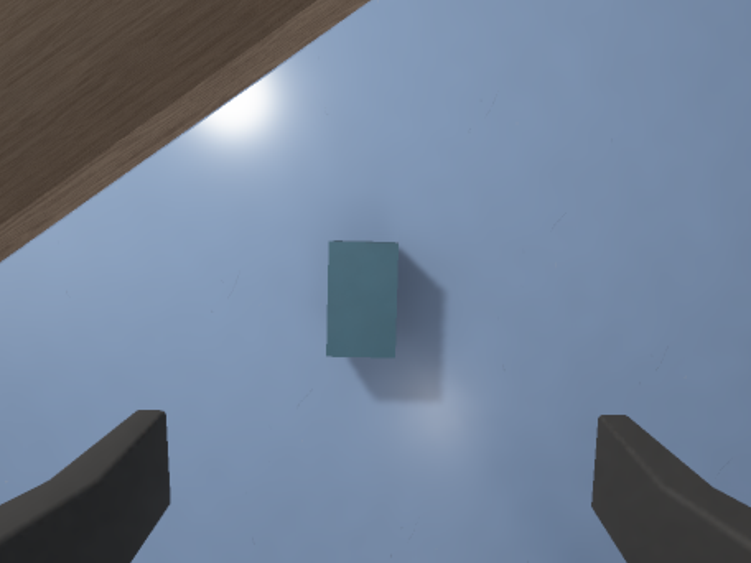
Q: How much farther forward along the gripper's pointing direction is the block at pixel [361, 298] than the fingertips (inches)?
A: Projected onto the approach axis, the distance from the fingertips to the block at pixel [361, 298] comes to 11.7in.
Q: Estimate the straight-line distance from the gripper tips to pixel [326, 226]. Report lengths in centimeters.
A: From the fingertips, the distance to pixel [326, 226] comes to 38.0cm.
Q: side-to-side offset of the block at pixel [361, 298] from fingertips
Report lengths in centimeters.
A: The off-center distance of the block at pixel [361, 298] from the gripper centerline is 1.6cm to the left.
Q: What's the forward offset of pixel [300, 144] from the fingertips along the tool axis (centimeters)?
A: The along-axis distance from the fingertips to pixel [300, 144] works out to 38.3cm.
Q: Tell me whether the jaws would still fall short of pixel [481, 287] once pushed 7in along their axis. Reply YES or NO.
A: YES
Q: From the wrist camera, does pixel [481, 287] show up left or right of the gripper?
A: In this image, pixel [481, 287] sits on the gripper's right.
